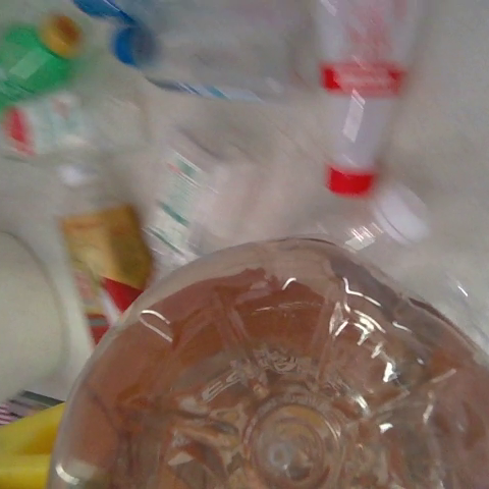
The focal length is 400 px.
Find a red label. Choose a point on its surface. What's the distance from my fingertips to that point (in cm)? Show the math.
Where the fingertips would meet: at (279, 396), depth: about 9.3 cm
Red label: at (365, 78), depth: about 20.7 cm
Forward = object depth - fingertip depth = 20.7 - 9.3 = 11.4 cm
Right of the fingertips: about 4.6 cm
Down from the fingertips: about -12.2 cm
Distance = sqrt(forward^2 + right^2 + down^2) = sqrt(11.4^2 + 4.6^2 + (-12.2)^2) = 17.3 cm
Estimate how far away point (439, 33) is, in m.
0.221
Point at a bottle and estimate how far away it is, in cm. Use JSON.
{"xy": [98, 114], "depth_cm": 31.8}
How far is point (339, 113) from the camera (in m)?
0.225
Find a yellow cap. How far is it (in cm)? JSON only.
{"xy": [61, 35], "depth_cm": 32.8}
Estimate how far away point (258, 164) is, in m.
0.306
